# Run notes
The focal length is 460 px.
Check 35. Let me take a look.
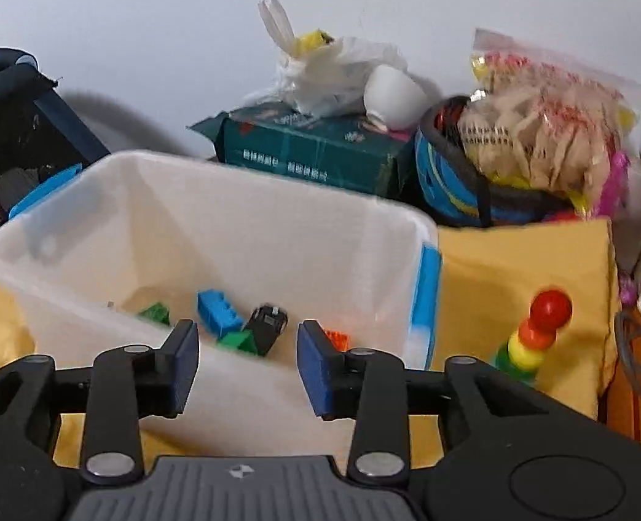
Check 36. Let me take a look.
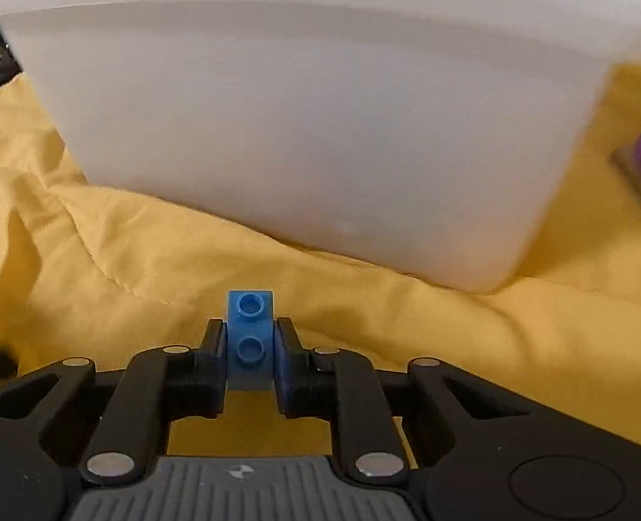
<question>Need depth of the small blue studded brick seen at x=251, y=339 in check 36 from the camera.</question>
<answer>11.8 cm</answer>
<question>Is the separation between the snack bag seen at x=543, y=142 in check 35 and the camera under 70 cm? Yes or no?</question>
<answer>Yes</answer>
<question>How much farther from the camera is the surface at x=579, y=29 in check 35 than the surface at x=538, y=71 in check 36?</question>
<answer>39.1 cm</answer>
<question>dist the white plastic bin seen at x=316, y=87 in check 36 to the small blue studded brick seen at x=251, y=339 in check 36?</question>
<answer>7.5 cm</answer>
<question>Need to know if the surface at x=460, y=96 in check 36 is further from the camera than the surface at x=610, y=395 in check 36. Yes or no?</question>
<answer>No</answer>
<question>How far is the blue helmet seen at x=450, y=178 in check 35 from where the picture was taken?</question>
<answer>49.8 cm</answer>
